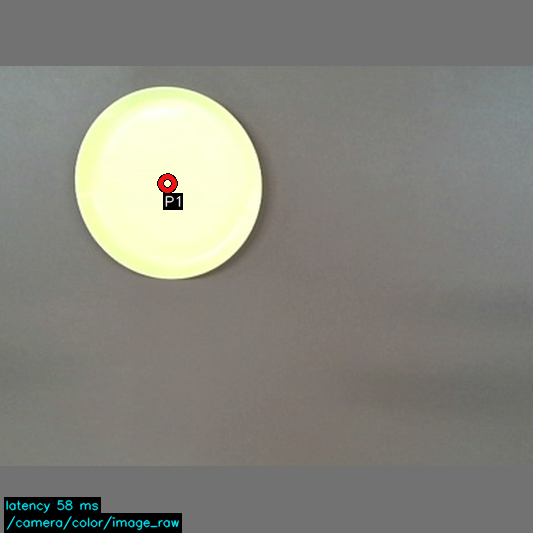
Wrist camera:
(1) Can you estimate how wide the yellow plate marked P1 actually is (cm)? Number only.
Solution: 18.6
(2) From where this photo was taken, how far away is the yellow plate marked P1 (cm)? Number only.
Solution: 54.1
